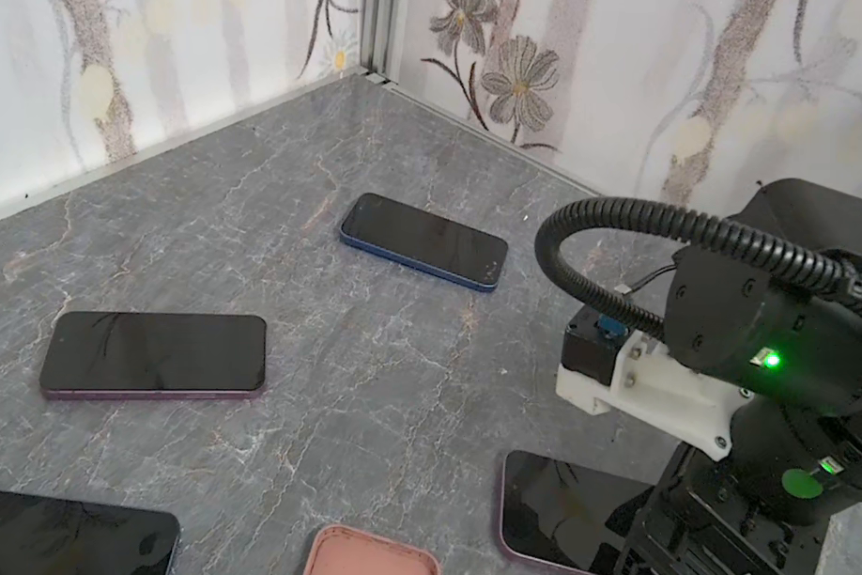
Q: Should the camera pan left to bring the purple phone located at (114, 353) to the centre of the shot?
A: Yes.
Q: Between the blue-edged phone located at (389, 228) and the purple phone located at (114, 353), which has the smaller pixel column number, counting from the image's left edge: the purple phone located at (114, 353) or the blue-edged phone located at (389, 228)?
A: The purple phone.
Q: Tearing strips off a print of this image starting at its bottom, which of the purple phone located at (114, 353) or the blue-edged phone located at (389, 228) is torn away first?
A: The purple phone.
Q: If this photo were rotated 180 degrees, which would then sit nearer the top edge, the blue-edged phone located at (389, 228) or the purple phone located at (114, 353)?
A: The purple phone.
